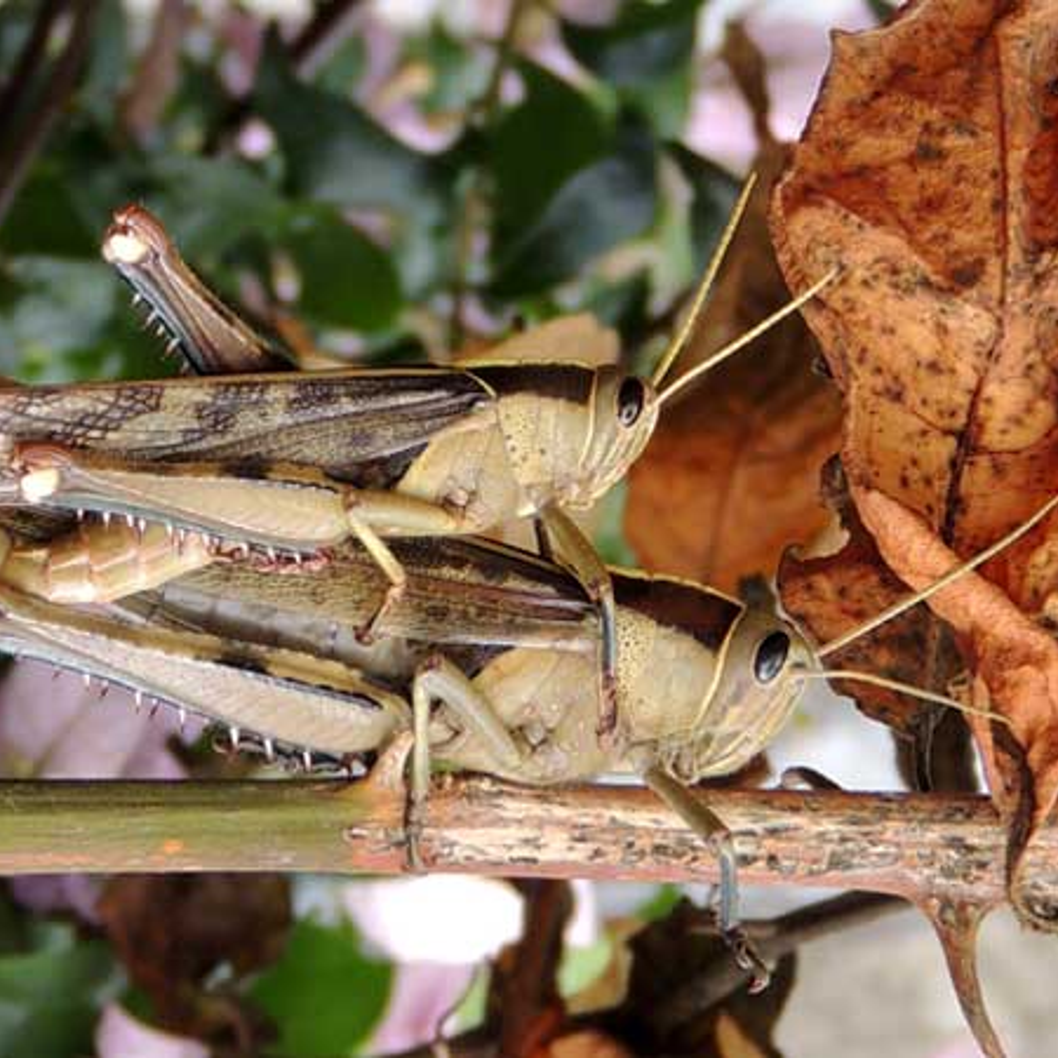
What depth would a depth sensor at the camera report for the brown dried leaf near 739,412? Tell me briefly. Looks like 7.9 inches.
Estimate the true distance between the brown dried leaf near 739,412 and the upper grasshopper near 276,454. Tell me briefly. Close to 1.6 inches.
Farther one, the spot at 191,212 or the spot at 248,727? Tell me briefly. The spot at 191,212 is farther.
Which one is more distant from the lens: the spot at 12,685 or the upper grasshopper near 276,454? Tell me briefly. That's the spot at 12,685.
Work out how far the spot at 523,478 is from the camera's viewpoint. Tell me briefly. I'd say 7.1 inches.
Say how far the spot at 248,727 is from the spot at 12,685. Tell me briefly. Estimated: 2.2 inches.
